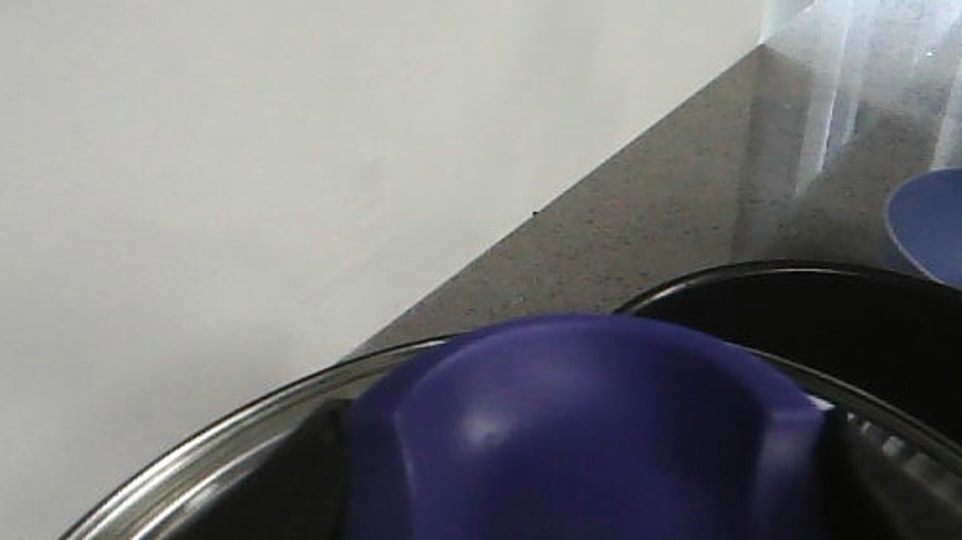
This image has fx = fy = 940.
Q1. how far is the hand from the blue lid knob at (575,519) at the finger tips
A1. 2.0 centimeters

